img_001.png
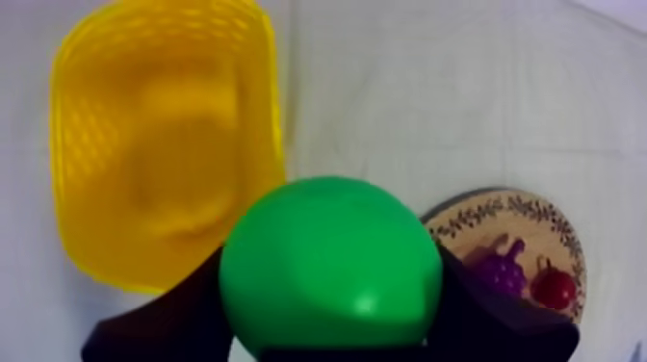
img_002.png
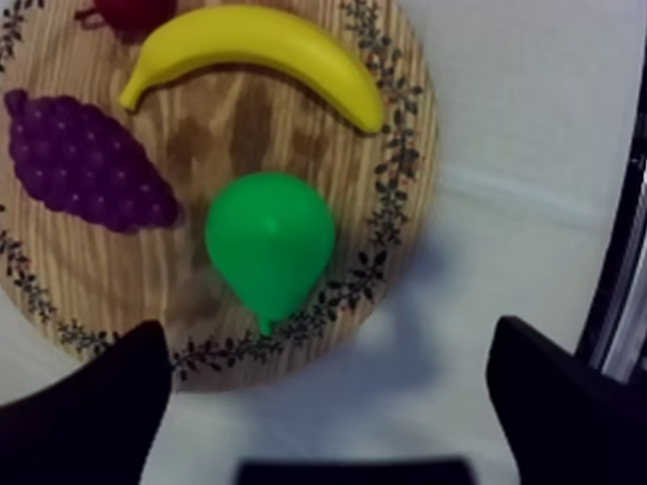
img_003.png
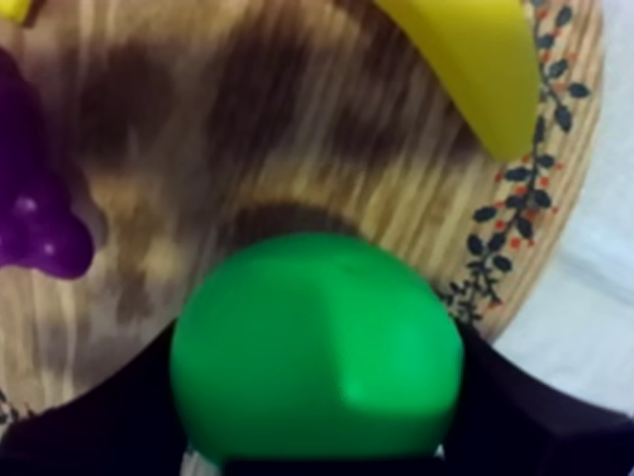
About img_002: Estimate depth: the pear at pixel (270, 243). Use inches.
~10 inches
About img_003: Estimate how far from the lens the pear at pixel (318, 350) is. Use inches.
~4 inches
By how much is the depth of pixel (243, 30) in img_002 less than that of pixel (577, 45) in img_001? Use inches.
6 inches
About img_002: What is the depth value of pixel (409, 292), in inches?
~12 inches
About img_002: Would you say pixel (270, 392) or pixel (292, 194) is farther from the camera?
Pixel (270, 392)
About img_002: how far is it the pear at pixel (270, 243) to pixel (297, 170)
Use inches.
~3 inches
